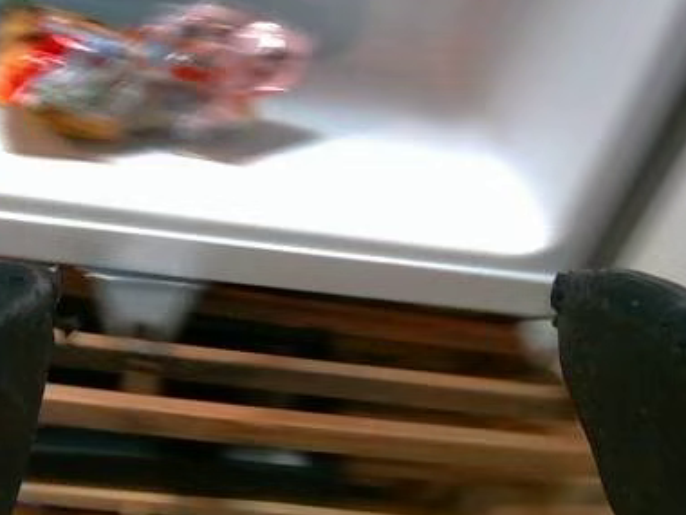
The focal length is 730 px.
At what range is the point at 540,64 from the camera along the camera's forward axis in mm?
403

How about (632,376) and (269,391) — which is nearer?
(632,376)

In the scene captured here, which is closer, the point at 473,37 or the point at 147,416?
the point at 147,416

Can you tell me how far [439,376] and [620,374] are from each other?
8.91 inches

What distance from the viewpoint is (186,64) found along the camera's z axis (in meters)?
0.313

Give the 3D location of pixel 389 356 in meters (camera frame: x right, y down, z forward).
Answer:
(0.020, 0.045, 0.337)

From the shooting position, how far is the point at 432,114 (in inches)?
17.03

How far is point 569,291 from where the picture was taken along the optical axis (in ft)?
0.329

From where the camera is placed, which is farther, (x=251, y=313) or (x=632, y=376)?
(x=251, y=313)

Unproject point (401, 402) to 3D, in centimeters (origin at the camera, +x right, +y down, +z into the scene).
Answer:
(2.3, 5.9, 30.9)

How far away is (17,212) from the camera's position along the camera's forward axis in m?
0.284

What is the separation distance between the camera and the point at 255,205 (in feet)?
1.051

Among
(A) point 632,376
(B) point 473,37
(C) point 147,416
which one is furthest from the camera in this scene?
(B) point 473,37

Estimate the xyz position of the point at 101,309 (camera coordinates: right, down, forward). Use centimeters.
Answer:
(-10.2, 2.2, 30.1)

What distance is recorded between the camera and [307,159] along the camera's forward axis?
1.185 ft

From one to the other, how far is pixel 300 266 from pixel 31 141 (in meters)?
0.132

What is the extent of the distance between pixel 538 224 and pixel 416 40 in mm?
163

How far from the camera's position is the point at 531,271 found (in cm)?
33.2

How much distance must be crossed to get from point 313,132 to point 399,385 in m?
0.146

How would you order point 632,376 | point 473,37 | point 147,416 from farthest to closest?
point 473,37
point 147,416
point 632,376

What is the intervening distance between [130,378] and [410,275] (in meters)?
0.124

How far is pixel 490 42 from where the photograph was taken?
0.448 metres

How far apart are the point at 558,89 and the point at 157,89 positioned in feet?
0.670
